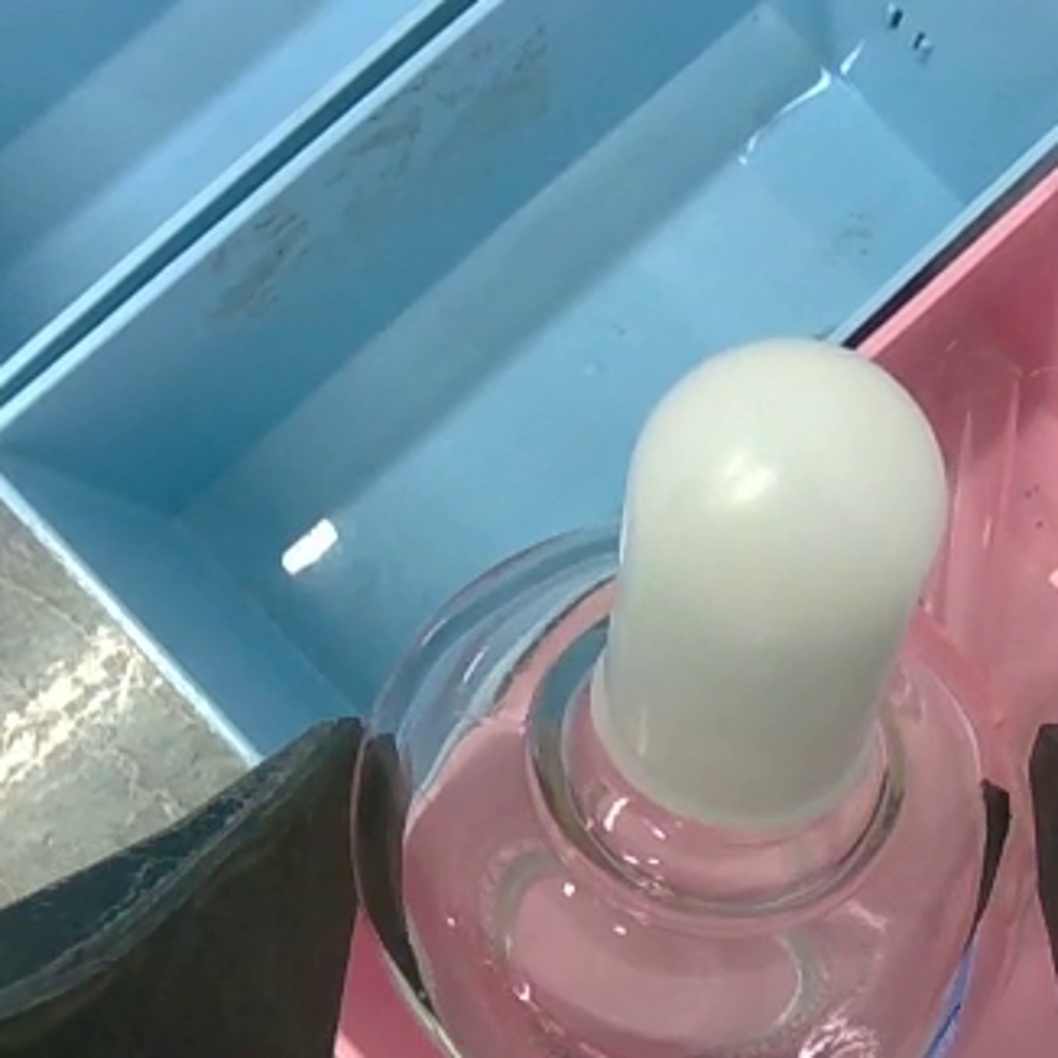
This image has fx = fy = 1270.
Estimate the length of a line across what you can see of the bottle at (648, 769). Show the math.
Actual size ~ 6.4 cm
Endpoints: (406, 806), (974, 720)
Size in the image = sqrt((974 - 406)**2 + (806 - 720)**2) = 574 px
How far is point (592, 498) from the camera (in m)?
0.25
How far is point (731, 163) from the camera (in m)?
0.26
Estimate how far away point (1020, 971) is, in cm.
24.2
